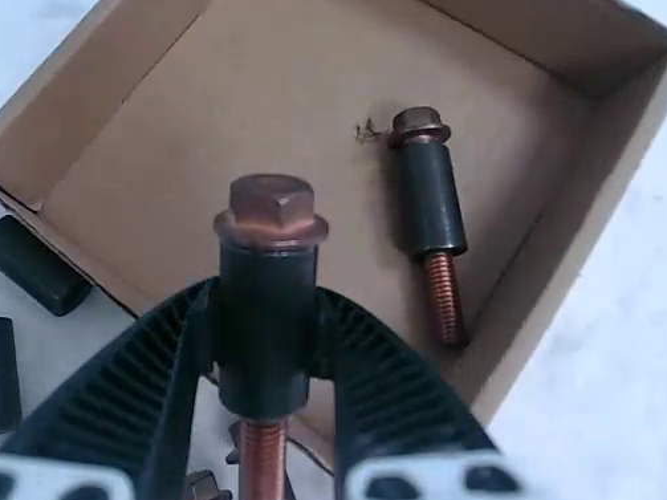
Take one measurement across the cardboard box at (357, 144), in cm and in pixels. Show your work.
Physical span ≈ 16.0 cm
Edge pixels: (100, 0), (579, 269)
Apparent span = √((579 − 100)² + (269 − 0)²) = 549 px
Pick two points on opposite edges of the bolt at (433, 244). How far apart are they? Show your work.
Physical span ≈ 7.8 cm
Edge pixels: (415, 108), (447, 344)
Apparent span = √((447 − 415)² + (344 − 108)²) = 238 px
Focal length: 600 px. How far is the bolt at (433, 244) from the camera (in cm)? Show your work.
Depth = focal length × physical span / apparent span = 600 × 7.8 / 238 = 19.7 cm
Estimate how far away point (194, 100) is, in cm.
22.2
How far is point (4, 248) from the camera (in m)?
0.195
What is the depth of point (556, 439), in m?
0.187
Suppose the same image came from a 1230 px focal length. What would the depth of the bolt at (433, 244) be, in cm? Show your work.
Depth = focal length × physical span / apparent span = 1230 × 7.8 / 238 = 40.3 cm
